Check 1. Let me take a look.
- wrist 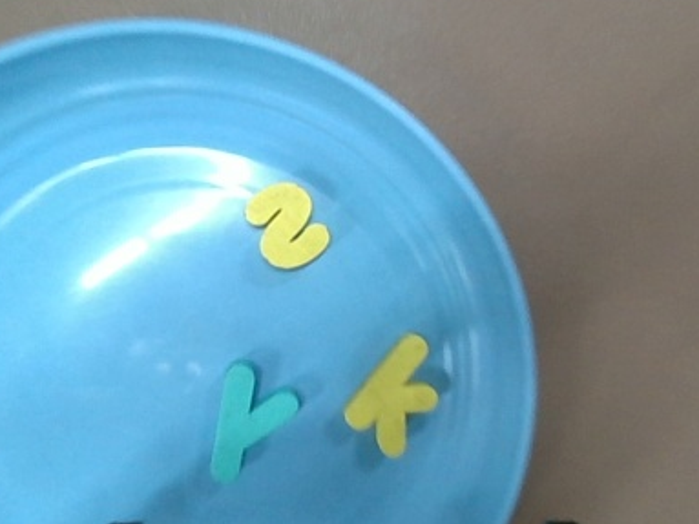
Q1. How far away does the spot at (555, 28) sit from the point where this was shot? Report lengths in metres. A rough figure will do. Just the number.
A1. 0.22

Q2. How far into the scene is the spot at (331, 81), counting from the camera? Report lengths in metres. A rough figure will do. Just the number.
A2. 0.19

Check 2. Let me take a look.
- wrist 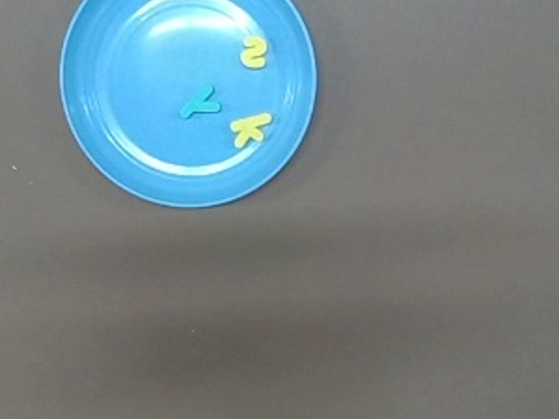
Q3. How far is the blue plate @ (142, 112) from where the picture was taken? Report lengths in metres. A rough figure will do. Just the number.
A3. 0.57

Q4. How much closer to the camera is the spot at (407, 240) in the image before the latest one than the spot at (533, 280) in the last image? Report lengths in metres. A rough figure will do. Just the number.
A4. 0.41

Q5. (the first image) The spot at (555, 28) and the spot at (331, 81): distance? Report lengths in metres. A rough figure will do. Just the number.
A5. 0.08

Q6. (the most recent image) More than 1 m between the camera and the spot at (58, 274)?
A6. No.

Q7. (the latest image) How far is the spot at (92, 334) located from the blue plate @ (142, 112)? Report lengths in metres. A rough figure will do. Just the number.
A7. 0.20

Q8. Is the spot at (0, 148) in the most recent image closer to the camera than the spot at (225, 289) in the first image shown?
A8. No.

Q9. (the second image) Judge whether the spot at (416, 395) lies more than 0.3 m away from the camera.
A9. Yes.

